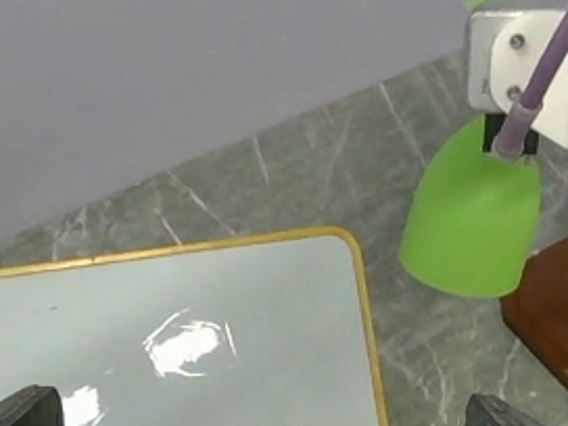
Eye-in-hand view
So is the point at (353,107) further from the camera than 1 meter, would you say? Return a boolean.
false

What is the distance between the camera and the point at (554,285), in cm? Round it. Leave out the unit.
67

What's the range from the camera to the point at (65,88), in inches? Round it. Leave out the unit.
26

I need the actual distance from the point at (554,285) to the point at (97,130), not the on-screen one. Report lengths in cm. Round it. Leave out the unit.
40

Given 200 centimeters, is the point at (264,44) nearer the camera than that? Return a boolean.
true

